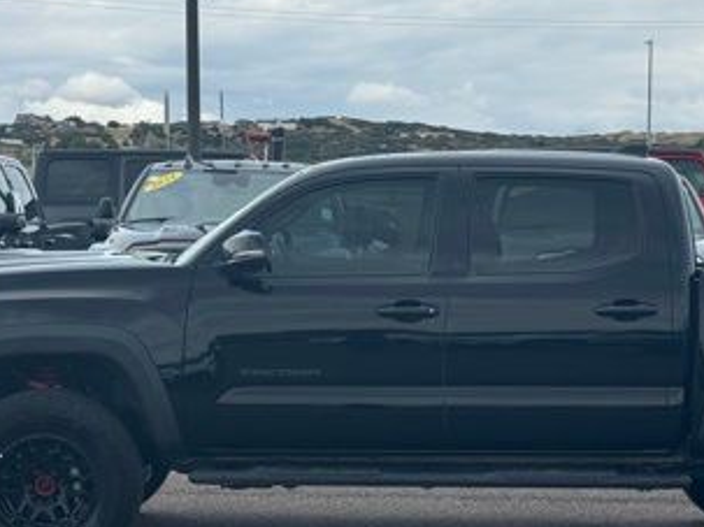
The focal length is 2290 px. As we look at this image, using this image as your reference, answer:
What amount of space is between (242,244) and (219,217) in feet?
29.8

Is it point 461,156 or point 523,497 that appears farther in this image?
point 523,497

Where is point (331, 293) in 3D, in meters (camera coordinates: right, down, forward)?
(-0.09, 0.13, 10.16)

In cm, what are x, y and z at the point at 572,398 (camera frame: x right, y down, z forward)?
(97, 59, 1001)

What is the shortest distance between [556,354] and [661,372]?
0.47 metres

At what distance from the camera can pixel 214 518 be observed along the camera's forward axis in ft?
39.0

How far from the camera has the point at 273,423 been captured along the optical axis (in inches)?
398

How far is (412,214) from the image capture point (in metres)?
10.3

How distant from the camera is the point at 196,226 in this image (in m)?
18.5

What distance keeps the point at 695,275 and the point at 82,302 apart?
2706 mm

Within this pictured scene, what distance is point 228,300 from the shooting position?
33.3ft

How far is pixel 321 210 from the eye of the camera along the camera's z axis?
1032cm

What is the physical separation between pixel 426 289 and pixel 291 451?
0.94 metres

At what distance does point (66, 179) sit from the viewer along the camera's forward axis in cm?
2777

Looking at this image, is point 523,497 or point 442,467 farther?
point 523,497

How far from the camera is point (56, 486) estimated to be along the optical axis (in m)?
10.2

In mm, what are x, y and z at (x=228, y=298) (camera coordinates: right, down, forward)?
(-544, 155, 10154)

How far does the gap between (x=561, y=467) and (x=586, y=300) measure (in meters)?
0.75

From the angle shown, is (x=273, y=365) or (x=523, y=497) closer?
(x=273, y=365)

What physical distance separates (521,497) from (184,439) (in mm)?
3078

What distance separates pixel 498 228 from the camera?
10.3 meters
